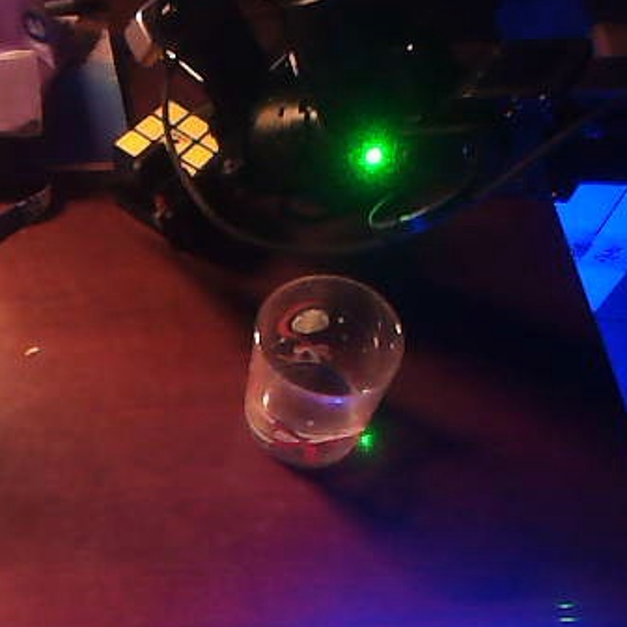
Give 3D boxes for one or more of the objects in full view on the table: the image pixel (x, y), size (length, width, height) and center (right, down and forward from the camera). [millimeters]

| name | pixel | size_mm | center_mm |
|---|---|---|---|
| clear drinking glass | [327, 348] | [76, 74, 94] | [0, 39, 477] |

